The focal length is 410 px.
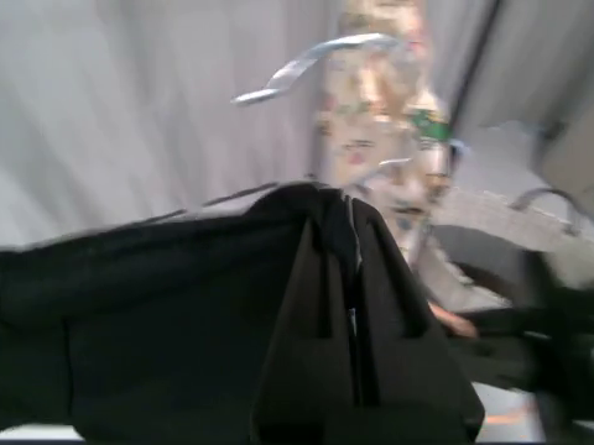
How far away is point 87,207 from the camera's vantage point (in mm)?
1371

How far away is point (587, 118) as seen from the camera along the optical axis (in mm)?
1476

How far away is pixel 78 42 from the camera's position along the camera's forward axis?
100.9 centimetres

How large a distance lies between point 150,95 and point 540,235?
45.85 inches

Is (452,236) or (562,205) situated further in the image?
(562,205)

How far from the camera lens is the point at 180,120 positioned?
129.9 centimetres

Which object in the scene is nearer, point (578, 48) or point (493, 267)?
point (493, 267)

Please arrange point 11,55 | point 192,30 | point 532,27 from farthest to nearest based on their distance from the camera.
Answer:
point 532,27, point 192,30, point 11,55

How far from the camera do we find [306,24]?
3.903 ft

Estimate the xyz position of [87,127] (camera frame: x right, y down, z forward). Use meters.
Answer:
(-0.618, -0.280, 1.197)

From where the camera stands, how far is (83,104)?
1139mm

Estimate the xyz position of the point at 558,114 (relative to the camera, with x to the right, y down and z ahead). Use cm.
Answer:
(119.9, -49.6, 180.0)

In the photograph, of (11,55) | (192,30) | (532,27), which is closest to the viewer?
(11,55)

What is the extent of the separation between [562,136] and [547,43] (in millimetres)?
393

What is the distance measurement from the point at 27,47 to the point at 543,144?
1.987 metres

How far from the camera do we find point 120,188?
1.396 metres

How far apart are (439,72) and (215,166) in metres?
0.899

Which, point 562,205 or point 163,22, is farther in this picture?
point 562,205

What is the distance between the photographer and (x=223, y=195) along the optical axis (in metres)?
1.586

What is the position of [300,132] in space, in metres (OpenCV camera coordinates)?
(0.012, -0.325, 1.464)

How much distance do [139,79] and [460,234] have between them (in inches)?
40.39

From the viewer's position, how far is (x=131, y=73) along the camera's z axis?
1.128 meters

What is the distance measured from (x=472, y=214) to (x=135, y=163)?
41.99 inches
